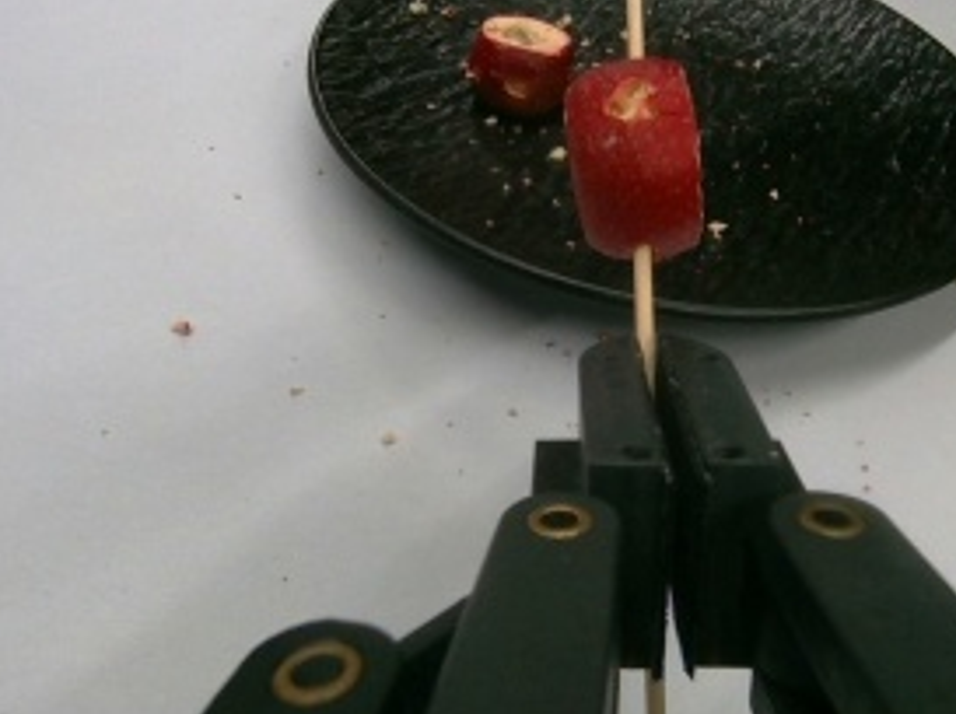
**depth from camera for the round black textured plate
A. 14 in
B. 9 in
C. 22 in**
B. 9 in

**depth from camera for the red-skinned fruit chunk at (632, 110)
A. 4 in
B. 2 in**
A. 4 in

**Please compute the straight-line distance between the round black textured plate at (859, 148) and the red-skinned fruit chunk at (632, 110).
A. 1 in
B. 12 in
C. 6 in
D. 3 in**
C. 6 in

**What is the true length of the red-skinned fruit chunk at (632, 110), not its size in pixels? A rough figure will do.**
1 in

